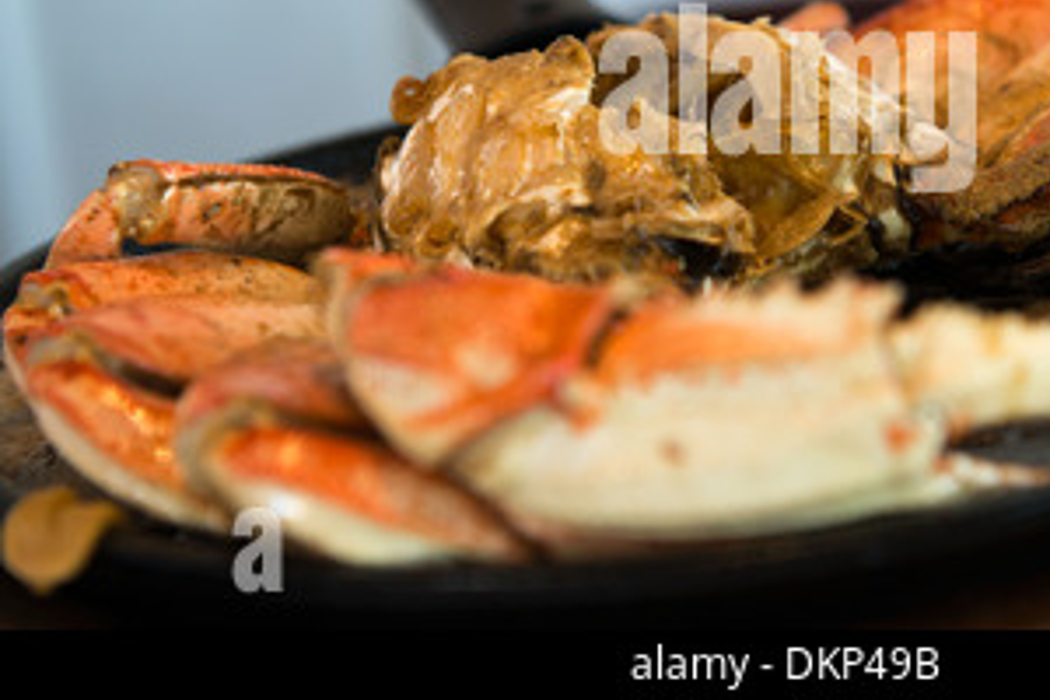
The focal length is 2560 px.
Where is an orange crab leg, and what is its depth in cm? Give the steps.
Position in the image: (323, 463)
Edge pixels: (187, 390), (519, 558)
Size in the image = sqrt((519 - 187)**2 + (558 - 390)**2) = 372 px
Actual size ~ 5.5 cm
Depth = focal length * actual size / size in the image = 2560 * 5.5 / 372 = 37.8 cm
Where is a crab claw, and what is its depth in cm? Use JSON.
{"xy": [698, 400], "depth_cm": 36.5}
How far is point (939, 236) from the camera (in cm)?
51.9
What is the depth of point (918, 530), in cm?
37.1
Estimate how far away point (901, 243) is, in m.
0.515
